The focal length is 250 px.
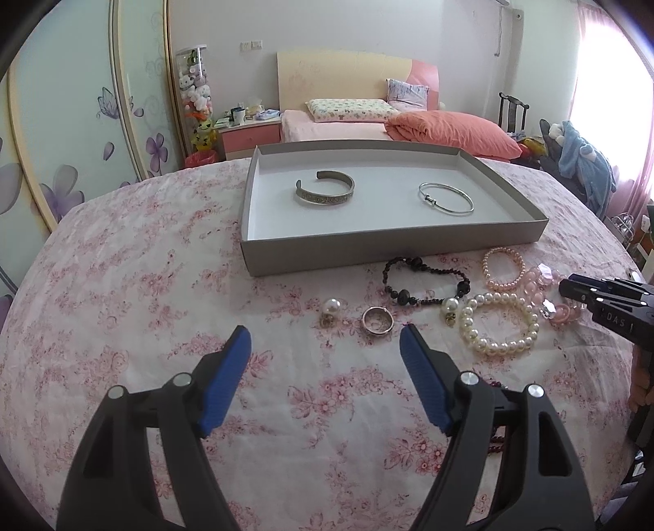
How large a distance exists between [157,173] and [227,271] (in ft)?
5.412

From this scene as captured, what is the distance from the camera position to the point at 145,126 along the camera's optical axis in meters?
1.077

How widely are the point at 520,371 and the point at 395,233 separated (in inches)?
5.49

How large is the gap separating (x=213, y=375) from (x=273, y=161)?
0.974 feet

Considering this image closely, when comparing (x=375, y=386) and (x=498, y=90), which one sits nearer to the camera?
(x=375, y=386)

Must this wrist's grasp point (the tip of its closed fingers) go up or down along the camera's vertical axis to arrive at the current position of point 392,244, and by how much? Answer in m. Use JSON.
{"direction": "up", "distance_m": 0.051}

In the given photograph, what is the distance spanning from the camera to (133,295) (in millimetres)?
167

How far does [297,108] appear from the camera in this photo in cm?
176.6

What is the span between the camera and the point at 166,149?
4.724ft

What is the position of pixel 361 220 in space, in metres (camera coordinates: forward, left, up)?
(0.235, -0.034, 0.043)

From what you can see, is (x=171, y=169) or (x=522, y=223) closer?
(x=522, y=223)

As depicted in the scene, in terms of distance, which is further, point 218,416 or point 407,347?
point 407,347

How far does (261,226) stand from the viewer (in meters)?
0.226

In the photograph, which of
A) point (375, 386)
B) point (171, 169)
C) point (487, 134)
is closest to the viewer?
point (375, 386)

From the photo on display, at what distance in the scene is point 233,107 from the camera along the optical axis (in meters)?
1.681

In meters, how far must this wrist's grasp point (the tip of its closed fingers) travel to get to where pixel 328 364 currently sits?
0.024

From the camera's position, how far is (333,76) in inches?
64.11

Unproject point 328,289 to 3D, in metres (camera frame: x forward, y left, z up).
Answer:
(0.179, -0.002, -0.016)

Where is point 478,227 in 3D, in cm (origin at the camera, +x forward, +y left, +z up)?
(18.5, -13.0, 3.3)

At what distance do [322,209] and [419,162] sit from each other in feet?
0.665

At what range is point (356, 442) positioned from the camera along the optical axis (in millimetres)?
107

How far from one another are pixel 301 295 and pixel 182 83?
204.2 centimetres

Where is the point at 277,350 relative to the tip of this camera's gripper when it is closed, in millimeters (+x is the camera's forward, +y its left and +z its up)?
(14, 29, -16)

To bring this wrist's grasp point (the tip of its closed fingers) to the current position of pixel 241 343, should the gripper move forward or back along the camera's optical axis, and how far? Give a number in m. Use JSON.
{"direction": "back", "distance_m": 0.029}

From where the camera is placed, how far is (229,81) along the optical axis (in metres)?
1.518

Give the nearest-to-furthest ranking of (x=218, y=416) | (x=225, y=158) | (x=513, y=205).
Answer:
1. (x=218, y=416)
2. (x=513, y=205)
3. (x=225, y=158)

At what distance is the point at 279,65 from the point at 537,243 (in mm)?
2087
